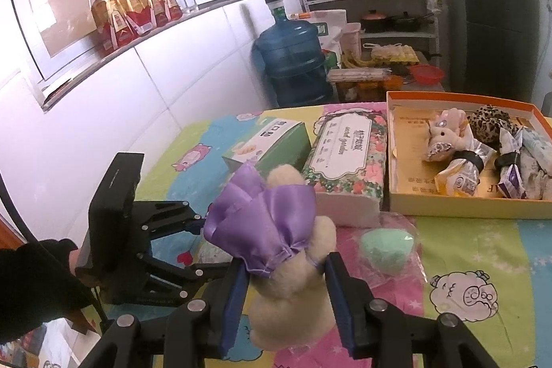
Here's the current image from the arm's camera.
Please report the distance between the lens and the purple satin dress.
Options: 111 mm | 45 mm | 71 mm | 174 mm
111 mm
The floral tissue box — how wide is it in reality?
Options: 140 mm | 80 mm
80 mm
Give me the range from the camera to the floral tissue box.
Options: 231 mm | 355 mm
231 mm
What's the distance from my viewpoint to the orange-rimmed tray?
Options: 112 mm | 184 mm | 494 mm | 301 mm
184 mm
